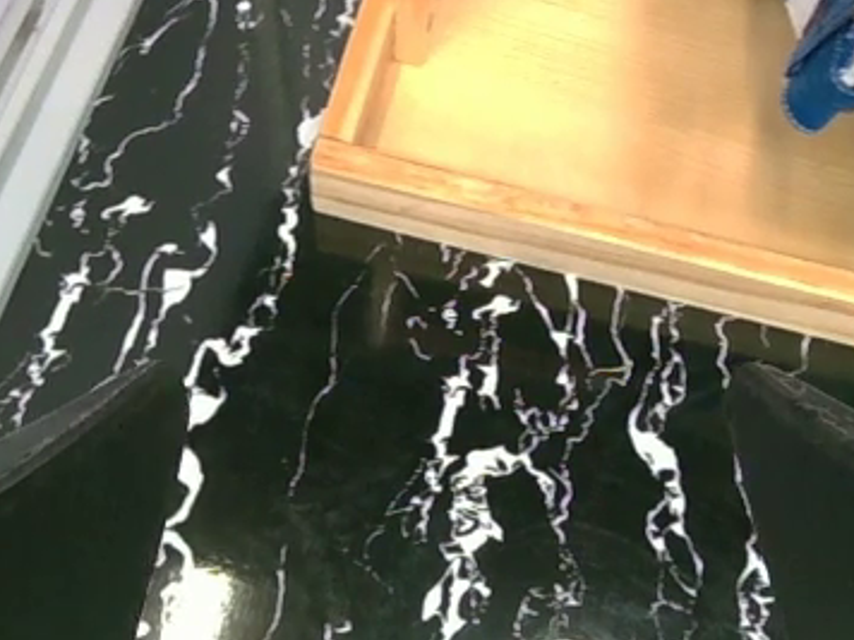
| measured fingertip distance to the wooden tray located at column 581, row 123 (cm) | 37.6 |
